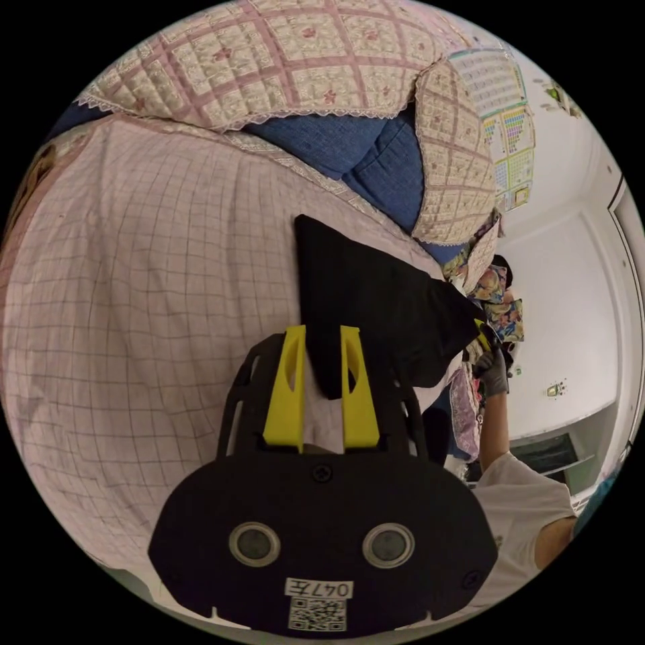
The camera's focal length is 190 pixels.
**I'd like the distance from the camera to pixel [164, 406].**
21.3cm

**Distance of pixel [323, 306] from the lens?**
48.8cm

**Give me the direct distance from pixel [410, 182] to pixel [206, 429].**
138.5cm

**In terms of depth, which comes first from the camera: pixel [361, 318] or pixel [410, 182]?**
Pixel [361, 318]

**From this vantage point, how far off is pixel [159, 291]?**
24.7cm

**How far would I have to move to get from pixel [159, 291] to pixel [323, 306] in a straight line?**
37.0cm

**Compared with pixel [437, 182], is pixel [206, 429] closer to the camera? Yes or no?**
Yes

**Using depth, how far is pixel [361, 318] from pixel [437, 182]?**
110.8cm

